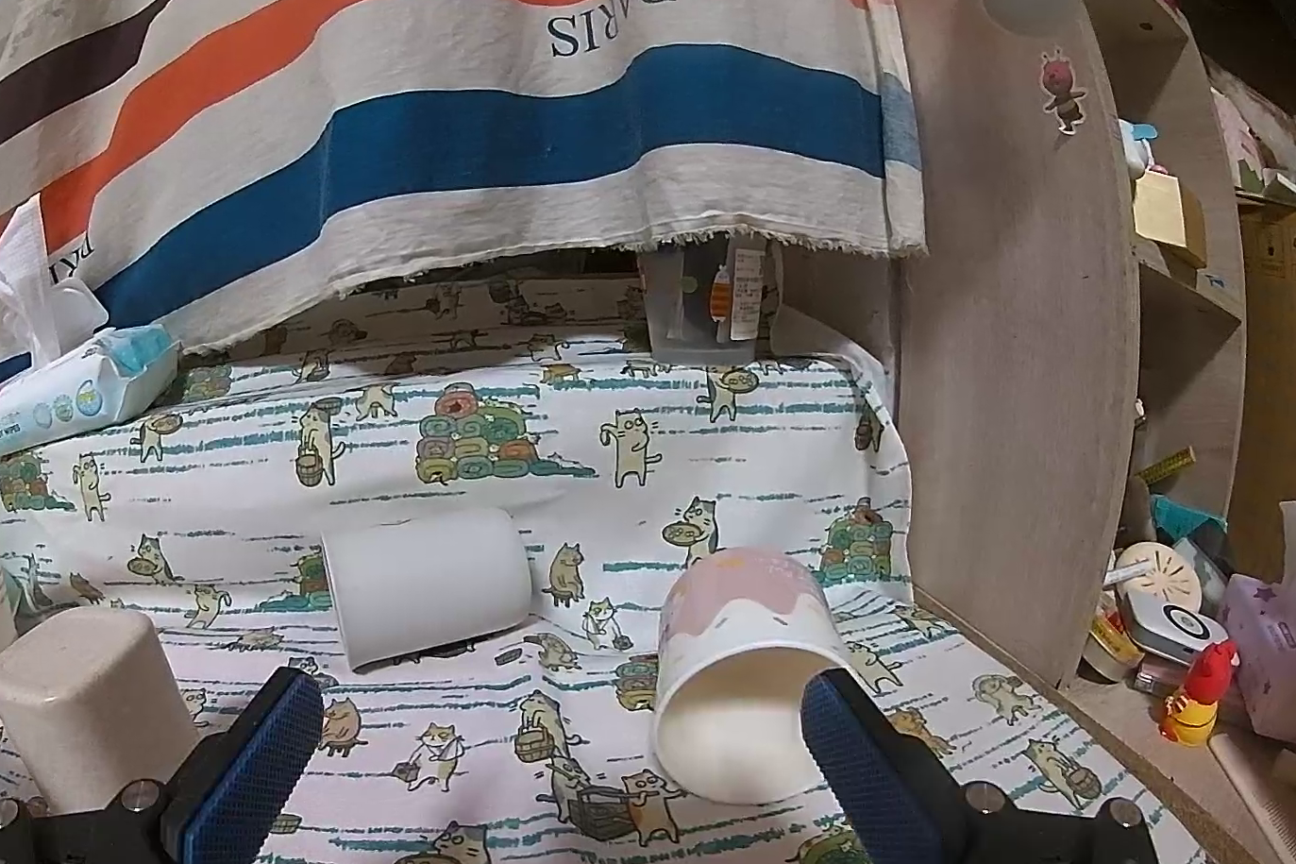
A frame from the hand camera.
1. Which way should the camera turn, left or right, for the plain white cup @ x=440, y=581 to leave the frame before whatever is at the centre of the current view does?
right
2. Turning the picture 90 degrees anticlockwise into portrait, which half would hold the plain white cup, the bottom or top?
bottom
